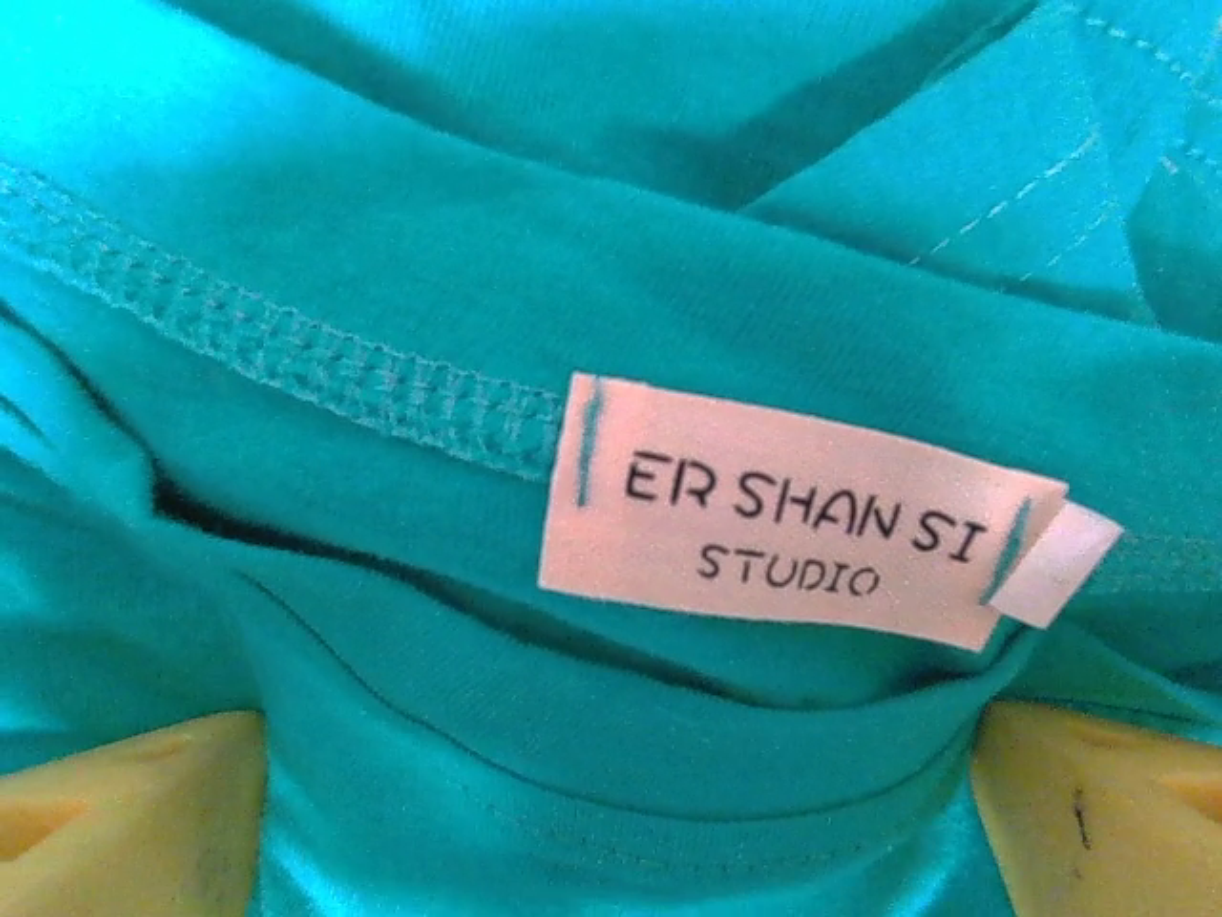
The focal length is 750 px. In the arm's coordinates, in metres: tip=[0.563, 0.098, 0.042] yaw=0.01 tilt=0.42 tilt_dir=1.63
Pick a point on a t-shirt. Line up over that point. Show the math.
T-shirt: pixel (325, 243)
Where the gripper would land: (626, 742)
Error right in the image ~ -0.030 m
Error up in the image ~ 0.059 m
Image right, in the arm's axes = (cos(yaw), sin(yaw)) = (cos(0.01), sin(0.01)) = (1.000, 0.010)
Image up, in the arm's axes = (-sin(yaw), cos(yaw)) = (-0.010, 1.000)
Move = error right * image right + error up * image up = -0.030 * (1.000, 0.010) + 0.059 * (-0.010, 1.000) = (-0.031, 0.059) m
Goal = tip + move = (0.563, 0.098) + (-0.031, 0.059) = (0.532, 0.157) m
Distance to move = sqrt((-0.031)**2 + 0.059**2) = 0.067 m
Lined up before the move (within 0.02 m)? 0.067 >= 0.02, so no
